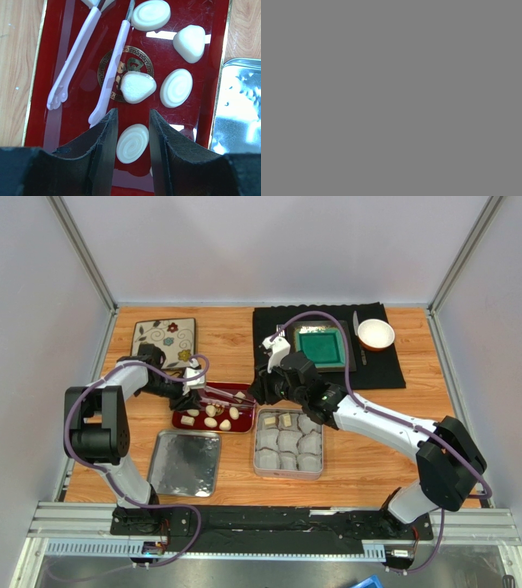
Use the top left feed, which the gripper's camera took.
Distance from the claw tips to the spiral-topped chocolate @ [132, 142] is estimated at 36 mm.
